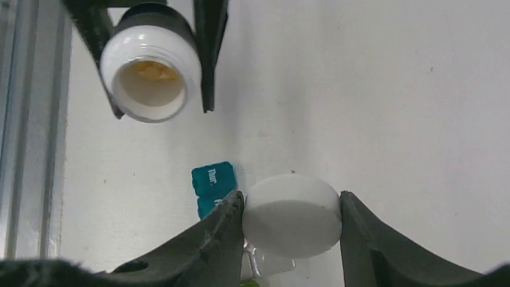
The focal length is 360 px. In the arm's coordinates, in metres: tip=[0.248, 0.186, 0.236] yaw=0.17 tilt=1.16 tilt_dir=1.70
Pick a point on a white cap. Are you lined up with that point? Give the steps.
White cap: at (292, 215)
Going straight down, the gripper lands at: (293, 200)
Gap right in the image ≈ -0.002 m
Gap up in the image ≈ -0.009 m
Image right, in the arm's axes = (cos(yaw), sin(yaw)) = (cos(0.17), sin(0.17)) = (0.986, 0.169)
Image up, in the arm's axes = (-sin(yaw), cos(yaw)) = (-0.169, 0.986)
Move = gap right × image right + gap up × image up = -0.002 × (0.986, 0.169) + (-0.009) × (-0.169, 0.986) = (0.000, -0.009) m
Goal = tip + move = (0.248, 0.186) + (0.000, -0.009) = (0.248, 0.177) m
Distance to move = √(0.000² + (-0.009)²) = 0.009 m
Lined up (within 0.02 m)? 0.009 < 0.02, so yes
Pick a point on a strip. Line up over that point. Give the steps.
Strip: at (214, 187)
Going straight down, the gripper lands at: (293, 200)
Gap right in the image ≈ -0.062 m
Gap up in the image ≈ 0.042 m
Image right, in the arm's axes = (cos(yaw), sin(yaw)) = (cos(0.17), sin(0.17)) = (0.986, 0.169)
Image up, in the arm's axes = (-sin(yaw), cos(yaw)) = (-0.169, 0.986)
Move = gap right × image right + gap up × image up = -0.062 × (0.986, 0.169) + 0.042 × (-0.169, 0.986) = (-0.068, 0.031) m
Goal = tip + move = (0.248, 0.186) + (-0.068, 0.031) = (0.180, 0.217) m
Distance to move = √((-0.068)² + 0.031²) = 0.075 m
Lined up to begin with (within 0.02 m)? 0.075 ≥ 0.02, so no
